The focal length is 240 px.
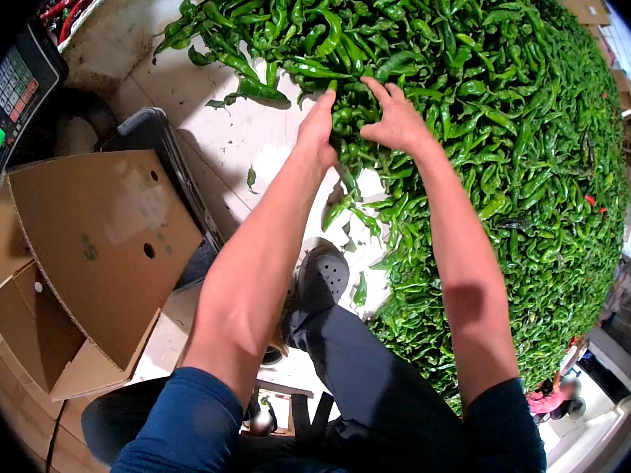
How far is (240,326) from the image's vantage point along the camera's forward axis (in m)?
0.22

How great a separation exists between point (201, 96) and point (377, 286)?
597mm

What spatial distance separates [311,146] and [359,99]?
14.9cm

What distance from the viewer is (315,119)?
0.33 metres

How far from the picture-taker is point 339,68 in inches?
14.89

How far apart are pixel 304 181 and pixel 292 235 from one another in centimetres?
7.8

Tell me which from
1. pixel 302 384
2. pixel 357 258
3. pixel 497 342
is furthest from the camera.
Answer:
pixel 302 384

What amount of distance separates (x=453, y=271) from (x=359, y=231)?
0.951 feet

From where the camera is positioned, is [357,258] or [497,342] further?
[357,258]

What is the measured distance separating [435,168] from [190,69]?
0.48m

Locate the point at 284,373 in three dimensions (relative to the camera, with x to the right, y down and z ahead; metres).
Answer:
(-0.099, 0.418, 0.653)

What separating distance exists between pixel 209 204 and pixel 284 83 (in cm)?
28.8

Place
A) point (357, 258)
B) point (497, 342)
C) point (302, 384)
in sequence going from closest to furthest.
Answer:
point (497, 342) < point (357, 258) < point (302, 384)

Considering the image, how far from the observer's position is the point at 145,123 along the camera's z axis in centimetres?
30.1

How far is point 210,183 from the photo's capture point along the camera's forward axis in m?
0.45

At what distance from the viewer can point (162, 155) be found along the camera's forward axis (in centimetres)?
32.7

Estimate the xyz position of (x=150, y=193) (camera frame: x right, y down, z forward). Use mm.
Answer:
(-220, -58, 264)

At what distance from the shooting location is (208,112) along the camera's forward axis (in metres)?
0.40

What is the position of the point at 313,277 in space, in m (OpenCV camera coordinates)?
(-0.005, 0.086, 0.507)

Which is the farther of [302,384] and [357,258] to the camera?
[302,384]

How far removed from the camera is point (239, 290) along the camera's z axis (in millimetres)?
230

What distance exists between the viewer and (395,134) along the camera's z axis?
0.990ft
